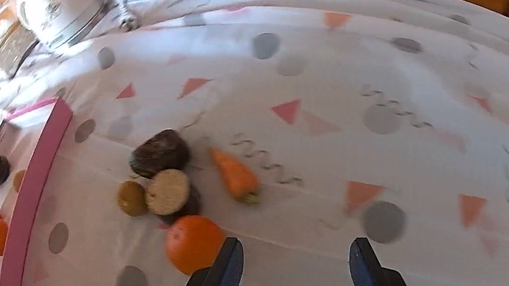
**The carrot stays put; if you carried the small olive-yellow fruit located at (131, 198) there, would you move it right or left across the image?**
right

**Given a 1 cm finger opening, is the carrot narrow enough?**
no

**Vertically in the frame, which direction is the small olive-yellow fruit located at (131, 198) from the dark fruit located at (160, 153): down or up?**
down

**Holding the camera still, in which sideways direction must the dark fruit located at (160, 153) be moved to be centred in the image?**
right

